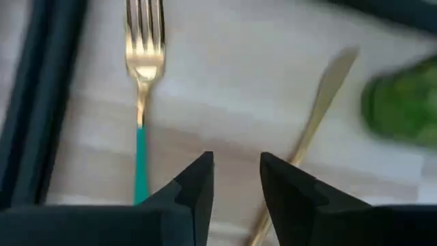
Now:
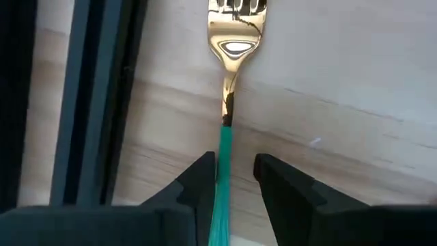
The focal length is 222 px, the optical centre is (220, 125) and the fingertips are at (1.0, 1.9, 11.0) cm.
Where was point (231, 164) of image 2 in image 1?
[148, 153]
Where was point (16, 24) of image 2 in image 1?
out of view
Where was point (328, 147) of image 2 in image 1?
[221, 137]
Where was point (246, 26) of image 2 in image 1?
[152, 59]
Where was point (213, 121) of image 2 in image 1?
[132, 124]
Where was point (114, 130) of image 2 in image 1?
[52, 135]
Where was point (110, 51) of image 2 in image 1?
[53, 74]
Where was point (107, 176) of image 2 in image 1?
[43, 177]
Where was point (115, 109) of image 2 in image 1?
[53, 120]
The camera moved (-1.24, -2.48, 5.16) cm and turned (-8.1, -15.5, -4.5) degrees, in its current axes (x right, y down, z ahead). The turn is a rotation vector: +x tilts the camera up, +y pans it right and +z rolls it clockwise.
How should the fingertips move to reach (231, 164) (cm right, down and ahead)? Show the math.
Same point in image 1: (148, 153)
Lens distortion: small
Corrected for the turn = (148, 153) rotated by (8.1, 15.5, 4.5) degrees = (210, 118)
Disparity in y = 118 − 164 = -46 px
Pixels from centre = 118 − 125 = -7 px
Depth = (focal length × move down − pixels from centre × move ahead) ÷ disparity = (222 × (-2.48) − (-7) × 5.16) ÷ (-46) = (-550.56 − (-36.12)) ÷ (-46) = -514.44 ÷ (-46) = 11.2 cm
Right of the camera = (x − centre x) × depth ÷ focal length = (231 − 220) × 11.2 ÷ 222 = 0.6 cm
Down from the camera = (y − centre y) × depth ÷ focal length = (164 − 125) × 11.2 ÷ 222 = 2.0 cm
From the fingertips = (right, down, depth) − fingertips = (0.6, 2.0, 11.2) − (1.0, 1.9, 11.0) = (-0.4, 0.1, 0.2) cm
Between the fingers? yes
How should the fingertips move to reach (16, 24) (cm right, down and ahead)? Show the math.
Same point in image 1: out of view, so can't triangulate
Estimated depth ≈ 10.6 cm
Right of the camera = (x − centre x) × depth ÷ focal length = (16 − 220) × 10.6 ÷ 222 = -9.7 cm
Down from the camera = (y − centre y) × depth ÷ focal length = (24 − 125) × 10.6 ÷ 222 = -4.8 cm
From the fingertips = (right, down, depth) − fingertips = (-9.7, -4.8, 10.6) − (1.0, 1.9, 11.0) = (-10.7, -6.7, -0.4) cm
Between the fingers? no
